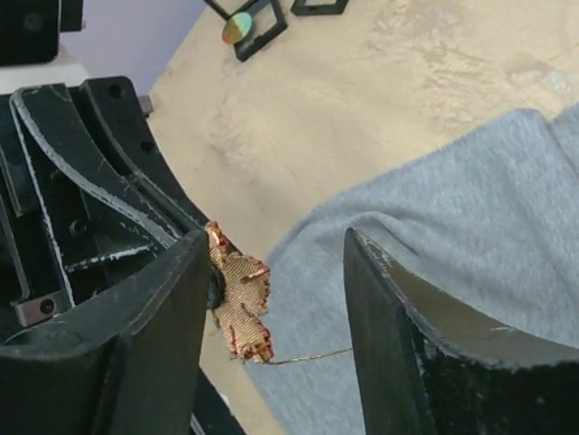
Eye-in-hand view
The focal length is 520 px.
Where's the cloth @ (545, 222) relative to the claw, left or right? Right.
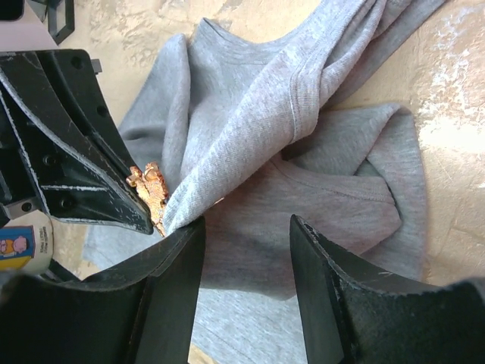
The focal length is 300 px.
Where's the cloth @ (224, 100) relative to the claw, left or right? Left.
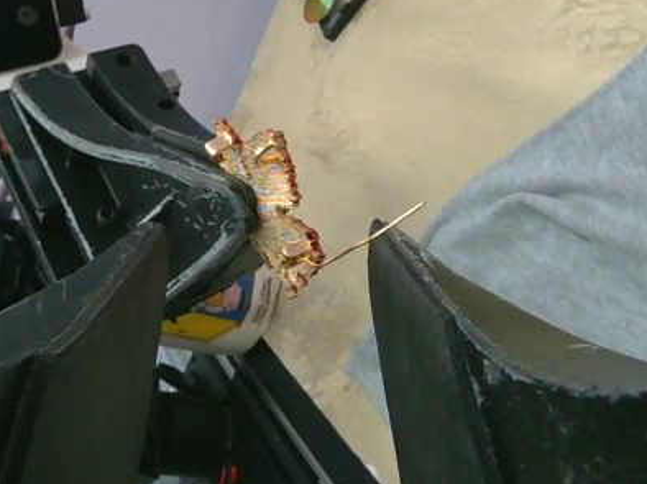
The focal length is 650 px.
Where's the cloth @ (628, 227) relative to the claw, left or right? Right.
